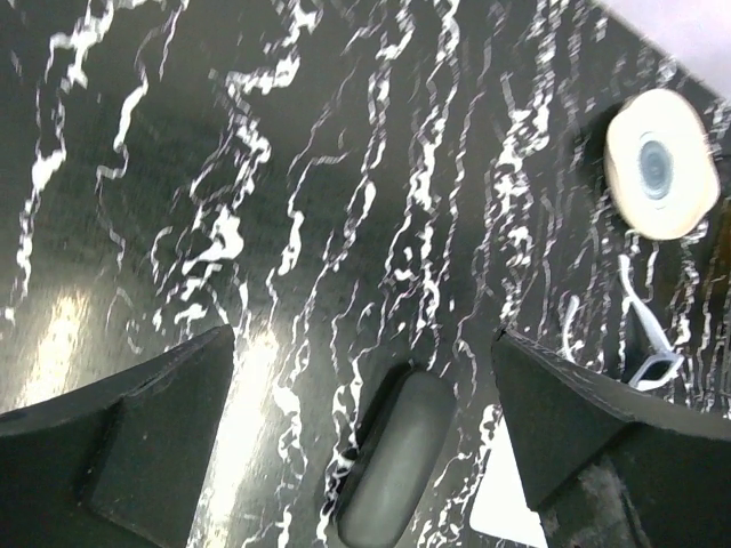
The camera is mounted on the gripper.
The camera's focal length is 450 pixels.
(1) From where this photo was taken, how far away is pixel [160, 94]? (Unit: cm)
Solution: The camera is 33.1 centimetres from pixel [160, 94].
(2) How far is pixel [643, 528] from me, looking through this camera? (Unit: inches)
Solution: Depth: 2.8 inches.
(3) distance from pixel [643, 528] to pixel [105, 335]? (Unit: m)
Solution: Just about 0.333 metres.
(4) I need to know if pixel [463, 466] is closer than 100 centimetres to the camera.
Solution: yes
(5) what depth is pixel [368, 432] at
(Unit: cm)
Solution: I'd estimate 39.7 centimetres.
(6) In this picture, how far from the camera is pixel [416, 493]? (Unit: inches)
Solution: About 14.9 inches from the camera.
